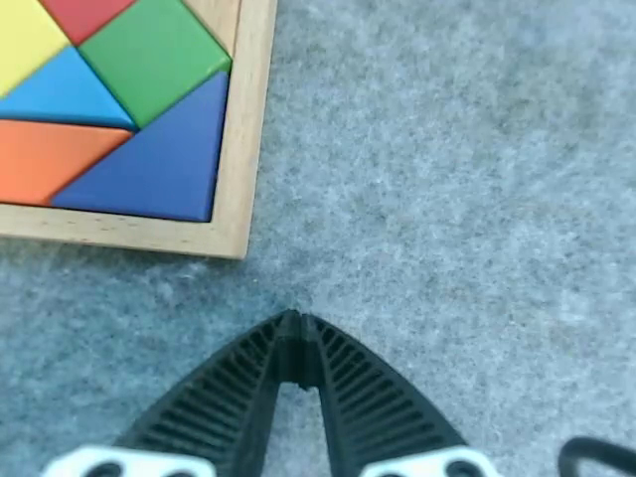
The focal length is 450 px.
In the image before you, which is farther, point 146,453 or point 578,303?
point 578,303

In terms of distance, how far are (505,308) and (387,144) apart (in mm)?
62

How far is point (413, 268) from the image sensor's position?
0.137 m

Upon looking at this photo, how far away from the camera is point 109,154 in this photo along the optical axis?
0.136m

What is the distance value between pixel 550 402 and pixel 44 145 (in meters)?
0.168

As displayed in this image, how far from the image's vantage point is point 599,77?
0.142 meters

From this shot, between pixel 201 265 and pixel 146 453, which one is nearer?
pixel 146 453

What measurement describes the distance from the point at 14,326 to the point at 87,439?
0.137 ft

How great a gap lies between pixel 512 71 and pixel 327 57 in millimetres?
59

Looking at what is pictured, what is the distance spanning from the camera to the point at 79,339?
0.137 m

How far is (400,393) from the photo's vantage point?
8.8 centimetres

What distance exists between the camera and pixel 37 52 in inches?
5.53

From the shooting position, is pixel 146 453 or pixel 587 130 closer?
pixel 146 453

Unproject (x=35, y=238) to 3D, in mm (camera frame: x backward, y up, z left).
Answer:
(-135, 0, 88)

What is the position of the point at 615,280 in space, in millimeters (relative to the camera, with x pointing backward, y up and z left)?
(-133, -12, -85)

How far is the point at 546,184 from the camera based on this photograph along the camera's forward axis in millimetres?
139

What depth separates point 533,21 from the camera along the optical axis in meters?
0.146

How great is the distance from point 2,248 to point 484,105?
160 millimetres

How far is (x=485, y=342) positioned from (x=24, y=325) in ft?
0.461

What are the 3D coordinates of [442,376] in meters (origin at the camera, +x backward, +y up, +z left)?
(-0.132, -0.040, -0.034)

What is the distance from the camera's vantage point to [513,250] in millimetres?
136
